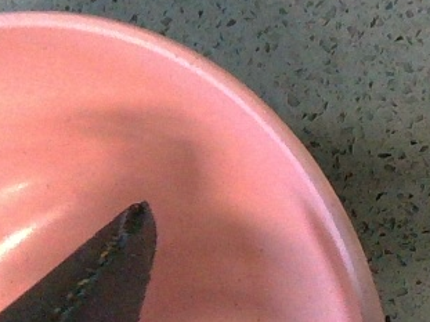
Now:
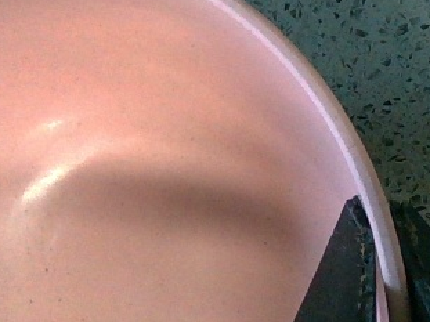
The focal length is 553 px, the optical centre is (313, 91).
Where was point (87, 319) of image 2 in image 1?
out of view
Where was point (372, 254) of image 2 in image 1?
on the gripper
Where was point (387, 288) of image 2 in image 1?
on the gripper
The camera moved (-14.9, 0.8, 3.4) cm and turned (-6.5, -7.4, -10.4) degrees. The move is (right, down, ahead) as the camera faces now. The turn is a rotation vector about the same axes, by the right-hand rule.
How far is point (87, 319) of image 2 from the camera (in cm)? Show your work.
Match in image 1: out of view, so can't triangulate
Depth by eye ≈ 13.6 cm
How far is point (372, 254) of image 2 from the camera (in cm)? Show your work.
Match in image 1: it moves with the camera, so can't triangulate
Depth by eye ≈ 8.3 cm
